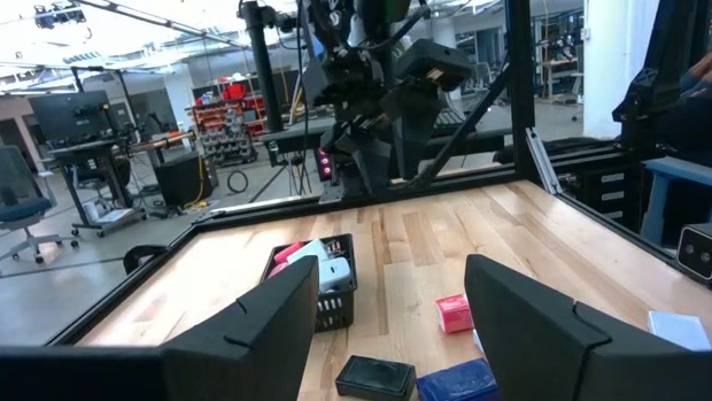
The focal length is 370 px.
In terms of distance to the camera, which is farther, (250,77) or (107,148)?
(250,77)

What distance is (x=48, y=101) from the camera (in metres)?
3.272

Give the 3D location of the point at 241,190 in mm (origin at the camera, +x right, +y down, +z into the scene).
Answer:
(-1154, -104, 3773)

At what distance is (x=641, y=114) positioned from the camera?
68.1 centimetres

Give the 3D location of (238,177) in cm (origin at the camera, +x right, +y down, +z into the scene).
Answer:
(-132.4, -25.8, 420.5)

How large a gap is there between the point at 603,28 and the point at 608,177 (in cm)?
326.5

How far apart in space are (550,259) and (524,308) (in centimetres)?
43.4

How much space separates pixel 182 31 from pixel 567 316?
508.1 cm

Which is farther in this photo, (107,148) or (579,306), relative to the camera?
(107,148)

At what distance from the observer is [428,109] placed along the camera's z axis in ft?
1.128

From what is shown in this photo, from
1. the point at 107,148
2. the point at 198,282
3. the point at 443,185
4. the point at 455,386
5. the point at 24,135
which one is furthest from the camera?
the point at 24,135

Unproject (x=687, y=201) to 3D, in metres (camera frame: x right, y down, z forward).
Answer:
(0.556, 0.002, 0.611)

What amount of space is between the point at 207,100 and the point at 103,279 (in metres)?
2.535

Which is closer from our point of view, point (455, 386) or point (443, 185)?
point (455, 386)

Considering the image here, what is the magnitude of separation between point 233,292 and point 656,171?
723 millimetres

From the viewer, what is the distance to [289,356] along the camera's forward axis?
77 mm

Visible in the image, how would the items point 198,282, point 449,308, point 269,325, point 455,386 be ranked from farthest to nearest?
point 198,282, point 449,308, point 455,386, point 269,325

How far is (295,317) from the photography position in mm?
80

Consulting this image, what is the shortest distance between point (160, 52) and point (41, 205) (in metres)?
2.118

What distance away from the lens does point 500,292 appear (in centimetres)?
8.4

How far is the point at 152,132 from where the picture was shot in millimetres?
4266

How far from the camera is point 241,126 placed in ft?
14.678

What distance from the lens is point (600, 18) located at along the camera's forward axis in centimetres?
317.5
